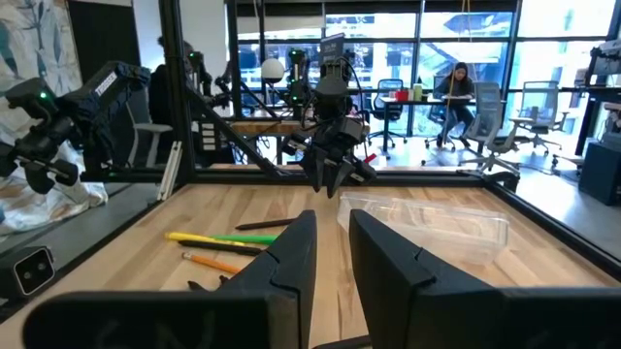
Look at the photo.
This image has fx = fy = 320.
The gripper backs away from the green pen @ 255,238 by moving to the right.
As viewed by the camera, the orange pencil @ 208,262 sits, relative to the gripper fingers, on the left.
